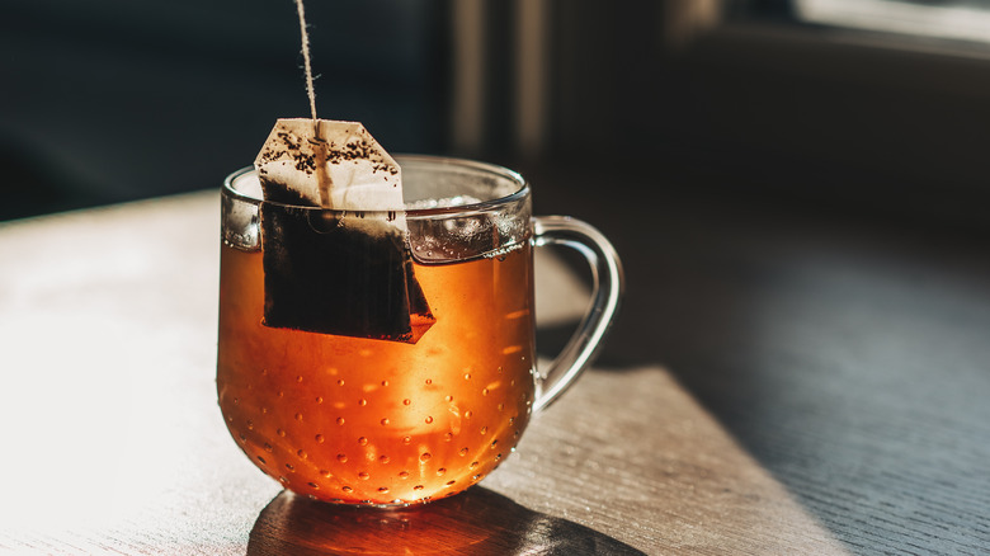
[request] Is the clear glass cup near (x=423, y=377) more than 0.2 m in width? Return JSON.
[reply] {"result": false}
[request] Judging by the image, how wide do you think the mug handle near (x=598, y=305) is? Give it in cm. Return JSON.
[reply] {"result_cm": 2.9}
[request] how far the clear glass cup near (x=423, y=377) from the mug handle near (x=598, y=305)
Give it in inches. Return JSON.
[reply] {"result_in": 3.3}
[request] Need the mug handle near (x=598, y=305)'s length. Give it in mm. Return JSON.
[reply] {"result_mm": 53}
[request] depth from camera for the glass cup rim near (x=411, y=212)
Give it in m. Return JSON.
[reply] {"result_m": 0.427}
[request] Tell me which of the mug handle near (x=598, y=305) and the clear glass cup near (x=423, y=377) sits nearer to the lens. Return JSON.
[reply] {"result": "clear glass cup"}
